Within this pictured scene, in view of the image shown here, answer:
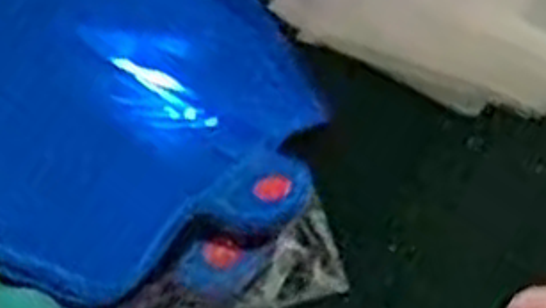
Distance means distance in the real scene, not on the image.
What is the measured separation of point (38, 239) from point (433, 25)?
212 mm

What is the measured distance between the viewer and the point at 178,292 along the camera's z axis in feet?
1.71

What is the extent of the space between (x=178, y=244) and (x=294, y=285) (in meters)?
0.05

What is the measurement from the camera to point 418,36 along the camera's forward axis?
23.35 inches

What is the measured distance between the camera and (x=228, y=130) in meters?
0.56

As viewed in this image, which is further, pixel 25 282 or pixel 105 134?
pixel 105 134

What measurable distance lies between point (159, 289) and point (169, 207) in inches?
1.59

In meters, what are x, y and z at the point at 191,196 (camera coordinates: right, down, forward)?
(-0.036, 0.019, 0.545)

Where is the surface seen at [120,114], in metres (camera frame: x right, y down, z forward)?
(-0.073, -0.019, 0.594)

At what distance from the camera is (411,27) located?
0.59 metres

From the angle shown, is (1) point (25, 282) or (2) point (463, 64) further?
(2) point (463, 64)

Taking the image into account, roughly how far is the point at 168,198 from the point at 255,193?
0.04 metres

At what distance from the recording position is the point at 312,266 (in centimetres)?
53.3

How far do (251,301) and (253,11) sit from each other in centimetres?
18.1

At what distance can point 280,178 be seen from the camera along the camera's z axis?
535 mm

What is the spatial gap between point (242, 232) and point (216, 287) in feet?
0.09

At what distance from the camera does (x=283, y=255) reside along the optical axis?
1.745ft

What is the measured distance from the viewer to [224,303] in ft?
1.72

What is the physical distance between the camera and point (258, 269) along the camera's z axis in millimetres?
524

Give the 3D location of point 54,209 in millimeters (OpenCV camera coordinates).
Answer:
(-98, 25, 557)
